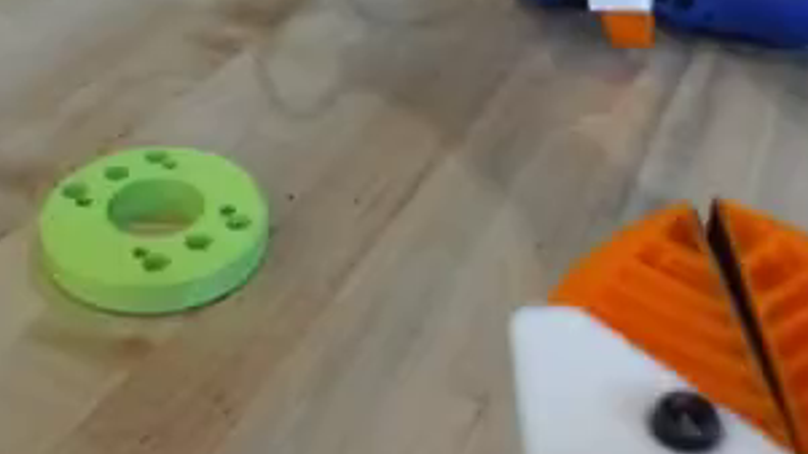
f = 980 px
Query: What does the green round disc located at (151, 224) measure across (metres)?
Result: 0.086 m
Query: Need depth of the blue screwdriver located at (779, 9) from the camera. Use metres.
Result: 0.599 m
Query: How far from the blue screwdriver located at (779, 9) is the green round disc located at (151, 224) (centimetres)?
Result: 39.3 cm
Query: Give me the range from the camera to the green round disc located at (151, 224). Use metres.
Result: 0.411 m
